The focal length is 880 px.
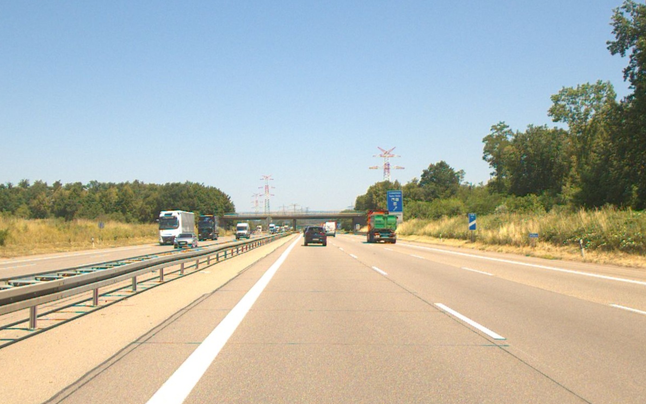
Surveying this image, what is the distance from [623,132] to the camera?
222ft

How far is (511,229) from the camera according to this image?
223 ft

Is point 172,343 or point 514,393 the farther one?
point 172,343

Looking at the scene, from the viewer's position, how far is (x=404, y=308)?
55.1 ft

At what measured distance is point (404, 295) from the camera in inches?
788

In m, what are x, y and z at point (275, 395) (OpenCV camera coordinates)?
(-0.44, 1.71, 8.12)

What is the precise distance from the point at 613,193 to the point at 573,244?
16.7 m

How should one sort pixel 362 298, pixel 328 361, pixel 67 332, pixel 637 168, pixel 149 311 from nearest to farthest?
1. pixel 328 361
2. pixel 67 332
3. pixel 149 311
4. pixel 362 298
5. pixel 637 168

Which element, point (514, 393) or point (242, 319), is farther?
point (242, 319)

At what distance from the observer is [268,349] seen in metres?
11.1

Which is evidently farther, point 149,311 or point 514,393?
point 149,311

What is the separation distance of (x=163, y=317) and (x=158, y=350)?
3.87 m

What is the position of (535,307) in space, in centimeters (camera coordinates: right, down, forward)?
(423, 200, 1747)

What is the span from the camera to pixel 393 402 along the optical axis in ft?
25.4

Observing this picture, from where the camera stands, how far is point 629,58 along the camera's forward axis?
68694mm

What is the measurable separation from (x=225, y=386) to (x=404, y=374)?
1.97m

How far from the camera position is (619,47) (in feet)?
226

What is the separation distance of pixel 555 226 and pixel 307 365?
162ft

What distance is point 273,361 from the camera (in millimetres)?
10187

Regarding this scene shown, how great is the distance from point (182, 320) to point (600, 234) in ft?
125

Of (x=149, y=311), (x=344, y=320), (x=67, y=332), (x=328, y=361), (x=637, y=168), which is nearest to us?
(x=328, y=361)

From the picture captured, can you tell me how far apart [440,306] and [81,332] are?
7.56 meters

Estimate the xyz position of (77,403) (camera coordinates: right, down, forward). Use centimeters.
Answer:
(-215, 168, 766)
